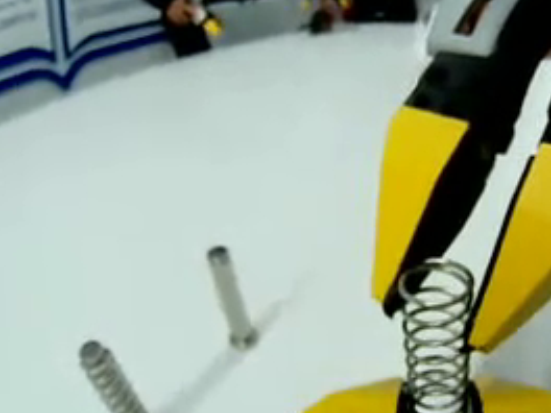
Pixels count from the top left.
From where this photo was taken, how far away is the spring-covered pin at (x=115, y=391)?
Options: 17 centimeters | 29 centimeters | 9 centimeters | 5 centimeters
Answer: 17 centimeters
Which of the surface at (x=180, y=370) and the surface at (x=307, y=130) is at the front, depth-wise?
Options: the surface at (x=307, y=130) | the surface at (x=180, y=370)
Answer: the surface at (x=180, y=370)
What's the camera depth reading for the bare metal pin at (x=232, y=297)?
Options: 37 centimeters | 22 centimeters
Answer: 22 centimeters
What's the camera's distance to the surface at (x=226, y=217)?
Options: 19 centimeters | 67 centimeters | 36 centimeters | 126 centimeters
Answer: 36 centimeters
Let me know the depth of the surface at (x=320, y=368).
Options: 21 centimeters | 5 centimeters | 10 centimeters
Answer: 21 centimeters
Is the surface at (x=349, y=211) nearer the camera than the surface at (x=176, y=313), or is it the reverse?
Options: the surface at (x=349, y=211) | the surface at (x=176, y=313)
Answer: the surface at (x=176, y=313)
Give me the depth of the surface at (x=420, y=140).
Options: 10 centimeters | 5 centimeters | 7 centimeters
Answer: 10 centimeters
